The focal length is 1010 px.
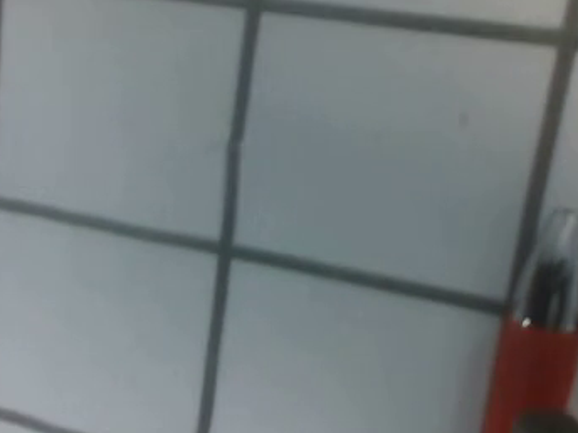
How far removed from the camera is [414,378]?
0.171 meters

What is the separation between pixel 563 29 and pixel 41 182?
0.322 feet

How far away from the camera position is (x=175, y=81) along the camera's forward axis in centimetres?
18.2

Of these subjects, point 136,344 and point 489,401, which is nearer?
point 489,401

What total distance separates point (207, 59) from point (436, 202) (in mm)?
47

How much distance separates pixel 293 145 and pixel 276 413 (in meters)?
0.049

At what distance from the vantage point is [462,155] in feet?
0.539

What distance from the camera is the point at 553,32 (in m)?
0.157

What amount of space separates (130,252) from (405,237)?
0.174 ft

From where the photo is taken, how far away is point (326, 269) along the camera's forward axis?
0.575ft

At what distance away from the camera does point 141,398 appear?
19.1 centimetres

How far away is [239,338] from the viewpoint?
18.3 centimetres

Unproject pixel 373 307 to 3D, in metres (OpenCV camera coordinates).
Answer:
(0.014, 0.016, 0.173)

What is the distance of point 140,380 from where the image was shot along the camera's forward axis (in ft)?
0.627

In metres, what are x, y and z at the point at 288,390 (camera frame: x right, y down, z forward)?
(0.000, 0.031, 0.180)

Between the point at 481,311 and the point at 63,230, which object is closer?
the point at 481,311
